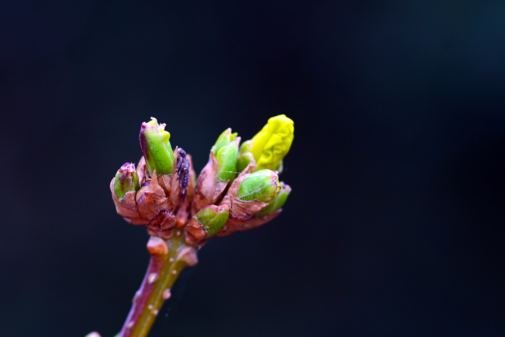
Input: Do you know how wide the flower bud cluster at (215, 187) is?
Output: 1.8 centimetres.
Input: What's the camera depth reading for the green bud at (156, 147)?
Output: 4.5 centimetres.
Input: Estimate how far from the lens the yellow bud at (273, 142) is.
Output: 4.9 centimetres.
